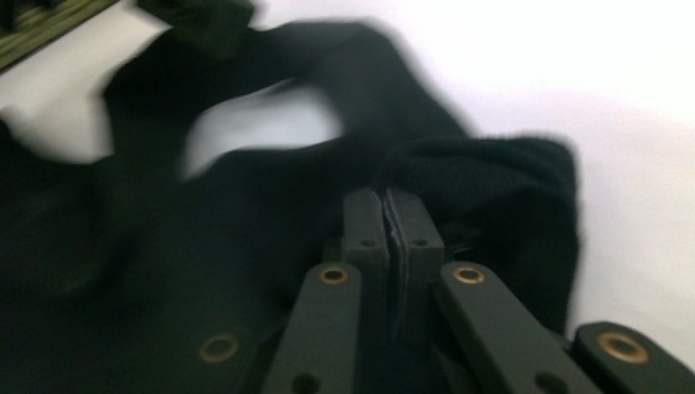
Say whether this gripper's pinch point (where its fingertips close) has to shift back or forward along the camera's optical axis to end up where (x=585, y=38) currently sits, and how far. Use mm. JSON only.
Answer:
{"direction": "forward", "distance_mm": 37}

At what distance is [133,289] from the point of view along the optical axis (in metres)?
0.135

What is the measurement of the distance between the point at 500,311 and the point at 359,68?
14.0 centimetres

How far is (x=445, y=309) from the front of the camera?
68 mm

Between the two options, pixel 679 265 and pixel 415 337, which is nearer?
pixel 415 337

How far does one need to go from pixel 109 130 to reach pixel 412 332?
181 mm

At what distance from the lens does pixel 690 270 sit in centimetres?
10.2

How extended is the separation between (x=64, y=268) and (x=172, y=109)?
0.084m

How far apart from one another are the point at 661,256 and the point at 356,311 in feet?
0.337

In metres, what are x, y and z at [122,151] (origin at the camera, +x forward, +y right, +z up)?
(0.177, -0.112, 0.022)

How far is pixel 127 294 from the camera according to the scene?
0.437ft

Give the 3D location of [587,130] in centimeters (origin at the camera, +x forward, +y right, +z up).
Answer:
(13.1, 8.9, 2.4)

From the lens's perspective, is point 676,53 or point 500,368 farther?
point 676,53

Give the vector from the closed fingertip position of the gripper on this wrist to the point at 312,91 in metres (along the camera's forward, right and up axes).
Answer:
(0.060, -0.026, 0.057)

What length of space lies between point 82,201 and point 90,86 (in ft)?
0.233

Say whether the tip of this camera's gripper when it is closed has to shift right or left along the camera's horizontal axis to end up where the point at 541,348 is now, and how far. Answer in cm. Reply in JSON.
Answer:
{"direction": "right", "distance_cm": 2.0}

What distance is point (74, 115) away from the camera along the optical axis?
188mm

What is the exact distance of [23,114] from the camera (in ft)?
0.648

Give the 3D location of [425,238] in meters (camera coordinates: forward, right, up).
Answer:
(0.078, 0.017, -0.009)

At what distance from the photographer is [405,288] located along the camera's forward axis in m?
0.080

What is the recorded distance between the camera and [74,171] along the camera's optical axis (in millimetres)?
178

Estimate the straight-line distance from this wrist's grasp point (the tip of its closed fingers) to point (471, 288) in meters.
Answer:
0.049

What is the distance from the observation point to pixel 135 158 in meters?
0.175

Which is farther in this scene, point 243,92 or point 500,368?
point 243,92

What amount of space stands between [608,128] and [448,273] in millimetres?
104

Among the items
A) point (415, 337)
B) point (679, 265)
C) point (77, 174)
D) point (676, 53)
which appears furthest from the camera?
point (77, 174)

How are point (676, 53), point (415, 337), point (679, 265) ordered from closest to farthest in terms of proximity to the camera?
1. point (415, 337)
2. point (679, 265)
3. point (676, 53)
